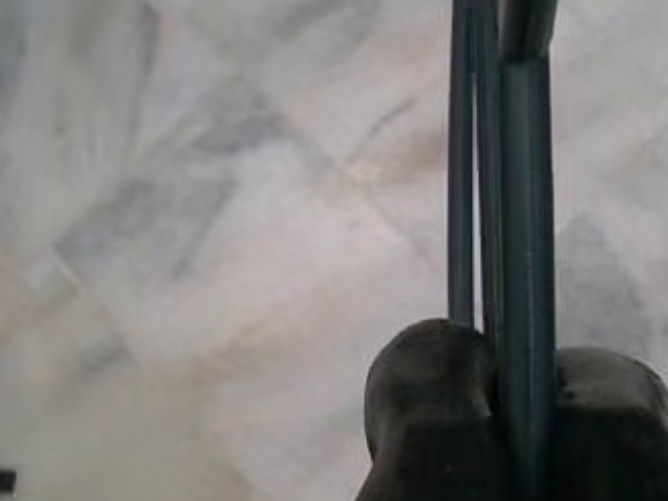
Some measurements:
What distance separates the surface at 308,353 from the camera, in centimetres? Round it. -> about 80 cm
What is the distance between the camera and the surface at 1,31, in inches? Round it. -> about 38 in
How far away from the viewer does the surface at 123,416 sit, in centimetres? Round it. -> about 83 cm
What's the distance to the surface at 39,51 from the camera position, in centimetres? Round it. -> about 96 cm
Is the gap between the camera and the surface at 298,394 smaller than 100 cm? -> yep
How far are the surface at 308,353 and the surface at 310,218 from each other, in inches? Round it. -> about 5 in
